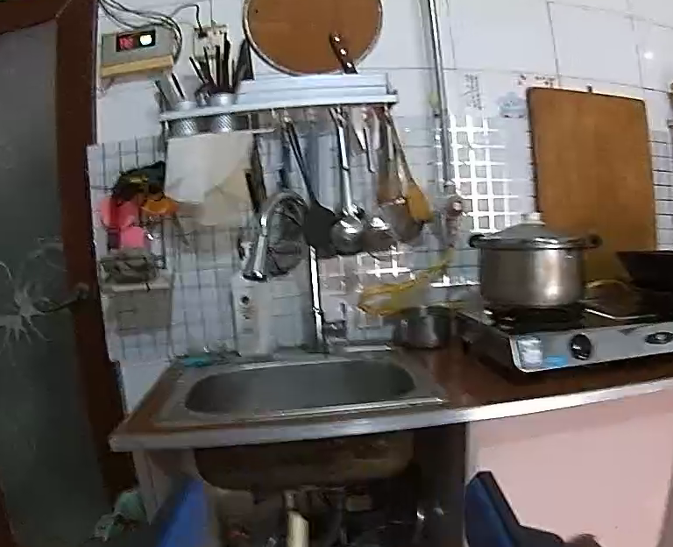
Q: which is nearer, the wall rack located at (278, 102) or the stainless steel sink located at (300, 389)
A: the stainless steel sink
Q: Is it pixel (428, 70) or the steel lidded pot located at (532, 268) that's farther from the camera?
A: pixel (428, 70)
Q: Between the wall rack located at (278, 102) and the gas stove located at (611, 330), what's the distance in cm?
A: 94 centimetres
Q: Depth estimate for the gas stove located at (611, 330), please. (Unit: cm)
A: 98 centimetres
